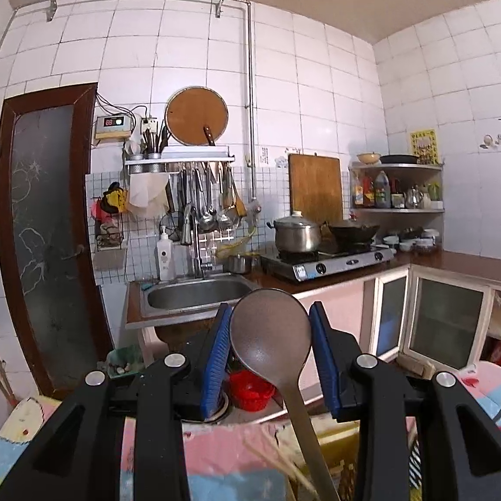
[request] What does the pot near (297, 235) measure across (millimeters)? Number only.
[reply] 235
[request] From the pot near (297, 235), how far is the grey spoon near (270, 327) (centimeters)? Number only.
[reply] 121.3
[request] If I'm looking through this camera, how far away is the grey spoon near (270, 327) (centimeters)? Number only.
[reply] 10.6
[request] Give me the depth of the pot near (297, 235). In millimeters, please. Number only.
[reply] 1309
